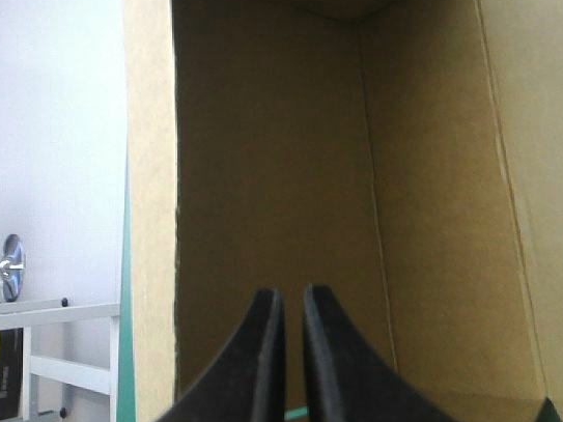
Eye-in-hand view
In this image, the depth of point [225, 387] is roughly 7.8 centimeters.
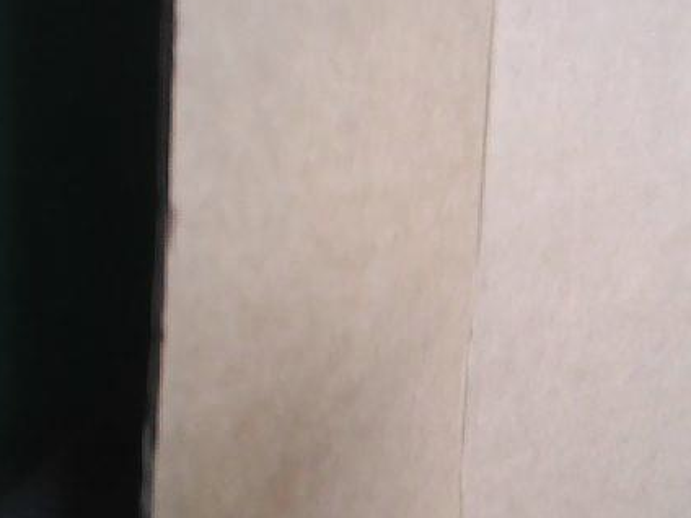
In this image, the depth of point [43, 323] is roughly 11.5 centimeters.
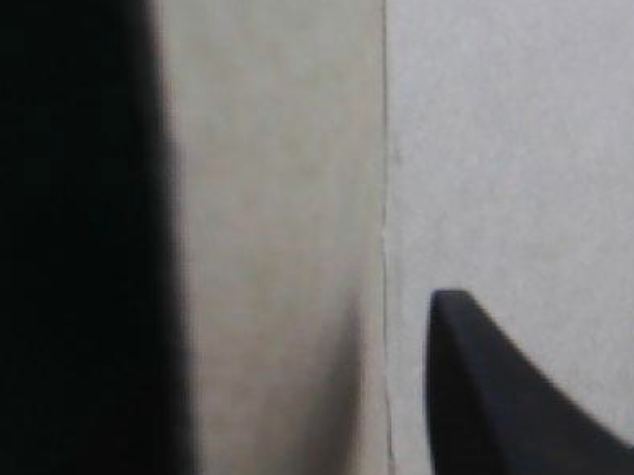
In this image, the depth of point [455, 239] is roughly 18.0 centimeters.
